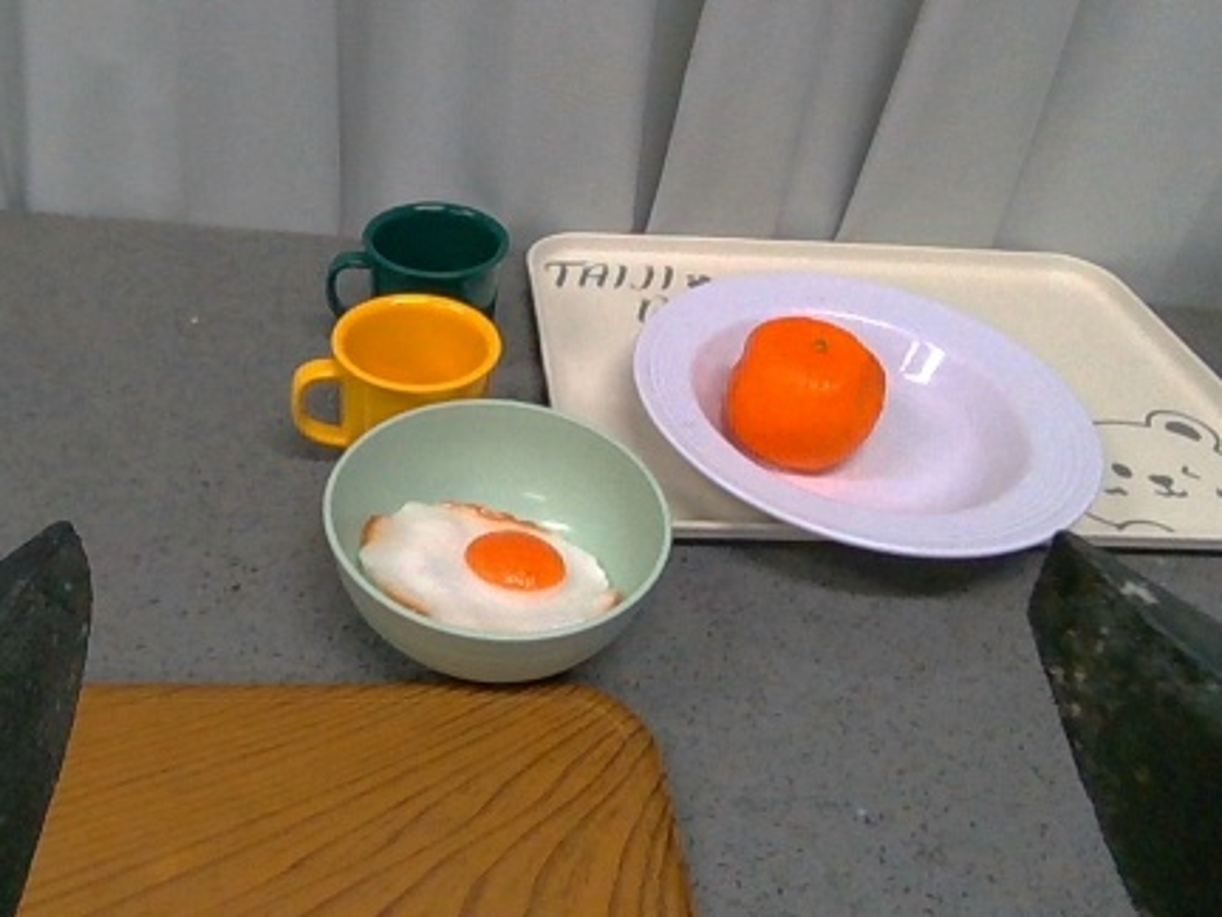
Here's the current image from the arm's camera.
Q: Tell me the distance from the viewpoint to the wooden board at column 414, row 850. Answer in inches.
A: 14.2 in
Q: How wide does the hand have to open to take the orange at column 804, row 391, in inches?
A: 2.7 in
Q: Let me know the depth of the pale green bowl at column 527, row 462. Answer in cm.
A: 49.5 cm
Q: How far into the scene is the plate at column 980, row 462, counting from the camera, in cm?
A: 56.8 cm
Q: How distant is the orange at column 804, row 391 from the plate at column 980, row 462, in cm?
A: 12.0 cm
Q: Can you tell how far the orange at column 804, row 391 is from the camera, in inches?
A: 20.6 in
